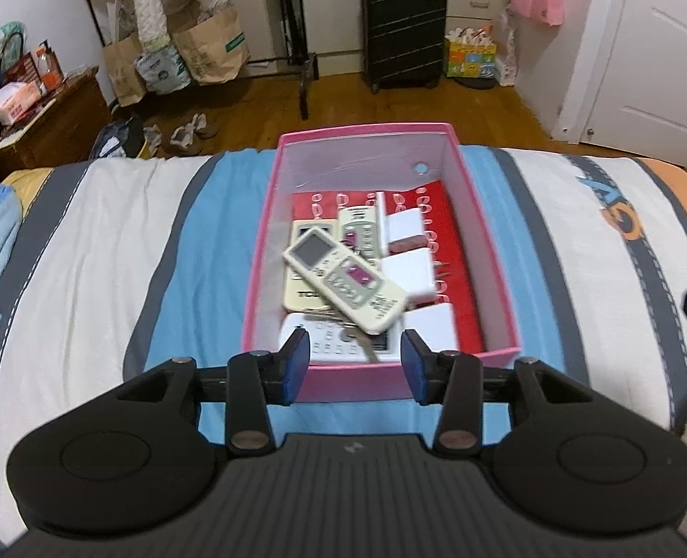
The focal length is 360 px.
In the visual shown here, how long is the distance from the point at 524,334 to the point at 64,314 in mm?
600

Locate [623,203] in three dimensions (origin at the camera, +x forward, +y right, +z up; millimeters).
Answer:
(429, 449, 113)

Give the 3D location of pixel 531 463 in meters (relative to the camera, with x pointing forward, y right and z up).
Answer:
(0.050, 0.033, -0.033)

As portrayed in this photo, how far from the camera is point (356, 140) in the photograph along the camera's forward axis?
408 millimetres

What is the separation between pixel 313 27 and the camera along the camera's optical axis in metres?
1.344

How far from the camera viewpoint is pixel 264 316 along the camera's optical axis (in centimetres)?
31.3

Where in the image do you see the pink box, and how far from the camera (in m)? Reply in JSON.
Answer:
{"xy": [485, 227], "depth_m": 0.298}

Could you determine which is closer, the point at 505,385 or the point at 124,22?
the point at 505,385

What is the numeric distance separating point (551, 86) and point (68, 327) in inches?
67.94

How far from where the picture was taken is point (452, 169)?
391 mm

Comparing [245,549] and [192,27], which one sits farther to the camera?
[192,27]

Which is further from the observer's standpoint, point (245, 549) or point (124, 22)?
point (124, 22)

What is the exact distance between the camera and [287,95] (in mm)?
1484

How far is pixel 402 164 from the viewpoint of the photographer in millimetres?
440

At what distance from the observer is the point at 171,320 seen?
38.8 cm

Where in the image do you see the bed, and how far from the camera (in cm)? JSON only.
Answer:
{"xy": [86, 256], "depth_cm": 45.4}

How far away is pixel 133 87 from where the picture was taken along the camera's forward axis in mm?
1233

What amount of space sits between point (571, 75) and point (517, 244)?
44.72 inches

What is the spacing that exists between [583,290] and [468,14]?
163.4 cm
